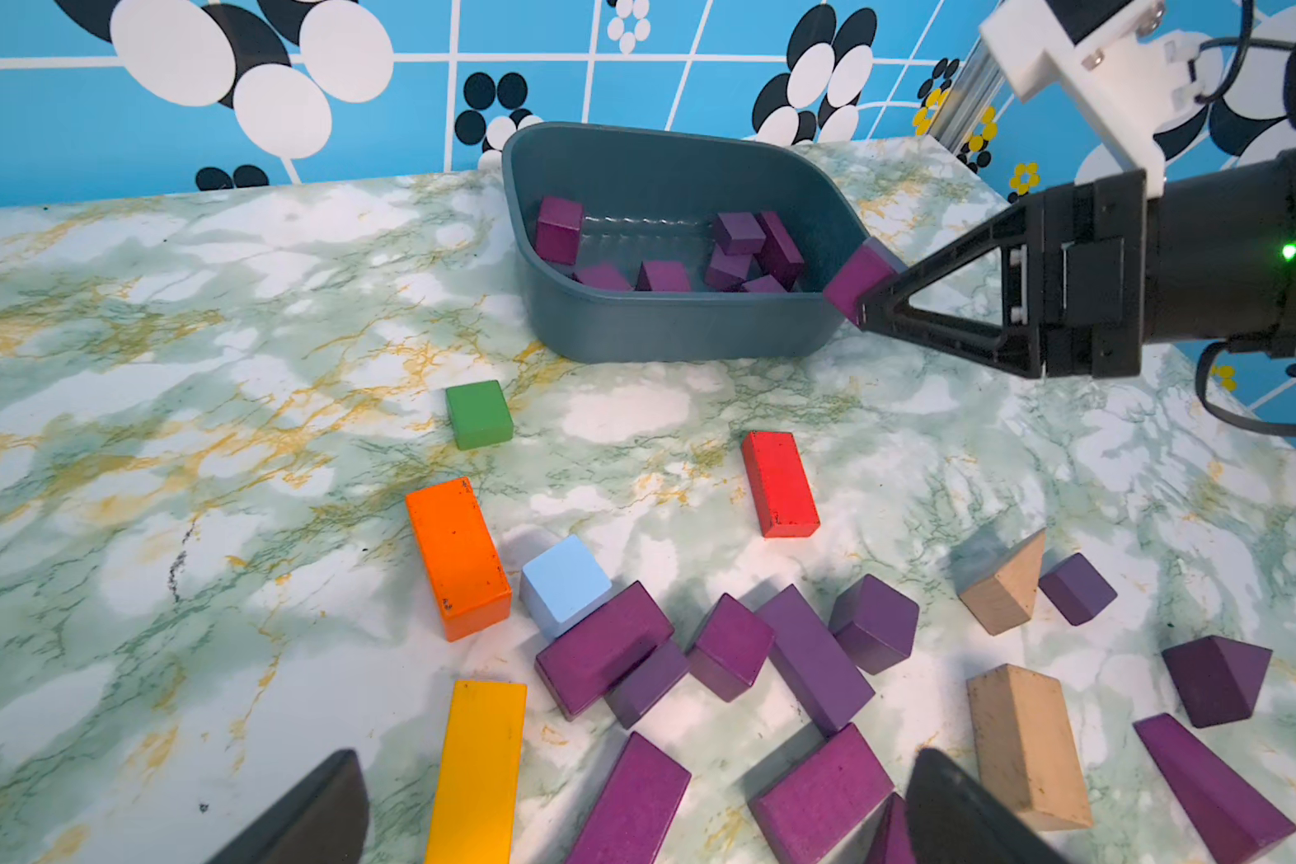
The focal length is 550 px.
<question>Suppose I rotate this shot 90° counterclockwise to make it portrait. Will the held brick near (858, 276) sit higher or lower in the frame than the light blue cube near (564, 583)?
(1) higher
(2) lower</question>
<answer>1</answer>
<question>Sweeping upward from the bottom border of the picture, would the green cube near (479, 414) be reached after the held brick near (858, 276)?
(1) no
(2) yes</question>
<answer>1</answer>
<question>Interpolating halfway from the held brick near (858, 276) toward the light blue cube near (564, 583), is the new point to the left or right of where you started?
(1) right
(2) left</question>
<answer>2</answer>
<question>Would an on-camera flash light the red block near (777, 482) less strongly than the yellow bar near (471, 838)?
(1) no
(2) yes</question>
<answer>2</answer>
